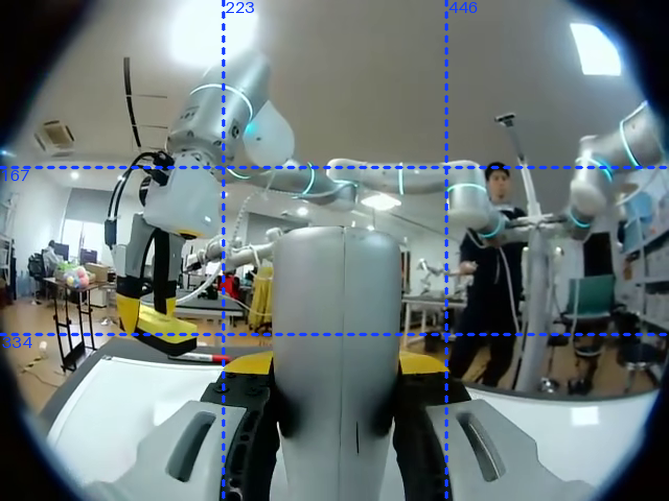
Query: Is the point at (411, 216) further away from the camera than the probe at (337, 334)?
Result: Yes.
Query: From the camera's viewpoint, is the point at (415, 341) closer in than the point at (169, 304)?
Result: No.
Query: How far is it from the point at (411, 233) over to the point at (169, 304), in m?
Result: 4.75
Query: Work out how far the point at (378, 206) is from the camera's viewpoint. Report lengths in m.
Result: 4.58
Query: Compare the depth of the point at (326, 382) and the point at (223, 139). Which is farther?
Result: point at (223, 139)
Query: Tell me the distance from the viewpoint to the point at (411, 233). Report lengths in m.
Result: 4.59
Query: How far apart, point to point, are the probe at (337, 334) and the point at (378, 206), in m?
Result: 4.73
